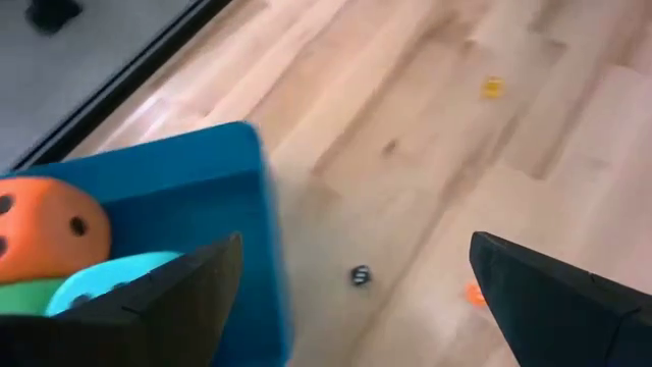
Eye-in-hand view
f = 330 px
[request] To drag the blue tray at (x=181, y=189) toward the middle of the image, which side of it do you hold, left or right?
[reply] right
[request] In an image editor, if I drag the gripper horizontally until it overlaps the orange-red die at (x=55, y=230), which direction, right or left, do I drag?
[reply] left
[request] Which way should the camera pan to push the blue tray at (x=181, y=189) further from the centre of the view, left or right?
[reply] right
